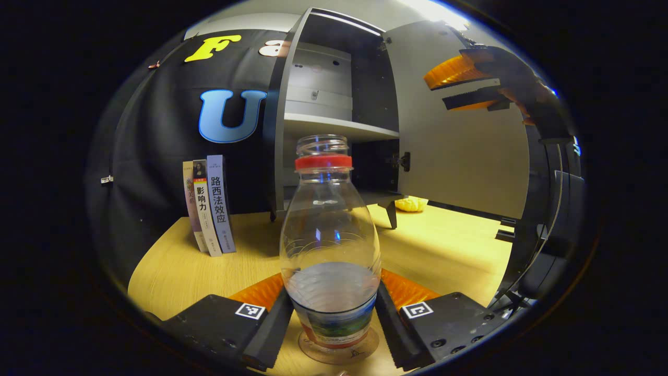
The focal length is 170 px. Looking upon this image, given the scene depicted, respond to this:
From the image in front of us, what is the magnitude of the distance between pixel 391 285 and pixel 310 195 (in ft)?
0.30

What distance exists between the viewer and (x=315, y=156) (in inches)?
3.36

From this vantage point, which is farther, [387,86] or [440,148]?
[387,86]

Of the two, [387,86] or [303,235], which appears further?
[387,86]

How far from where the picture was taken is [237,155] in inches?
24.08

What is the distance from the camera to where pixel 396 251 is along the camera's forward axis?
398 millimetres

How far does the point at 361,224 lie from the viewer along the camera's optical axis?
0.09 meters

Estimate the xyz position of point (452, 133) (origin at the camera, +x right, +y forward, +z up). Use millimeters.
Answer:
(286, 303, 155)

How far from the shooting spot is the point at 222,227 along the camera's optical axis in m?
0.33

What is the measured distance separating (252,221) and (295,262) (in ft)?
1.93

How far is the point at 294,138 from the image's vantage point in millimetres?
523

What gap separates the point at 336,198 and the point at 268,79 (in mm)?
868

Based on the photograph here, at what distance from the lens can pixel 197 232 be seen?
302mm

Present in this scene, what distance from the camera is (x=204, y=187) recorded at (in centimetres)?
27.8

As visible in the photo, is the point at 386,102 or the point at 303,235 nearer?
the point at 303,235

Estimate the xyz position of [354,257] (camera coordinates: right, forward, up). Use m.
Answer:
(0.011, 0.079, -0.039)

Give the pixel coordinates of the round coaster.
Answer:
(338, 351)

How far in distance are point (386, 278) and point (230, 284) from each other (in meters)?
0.31
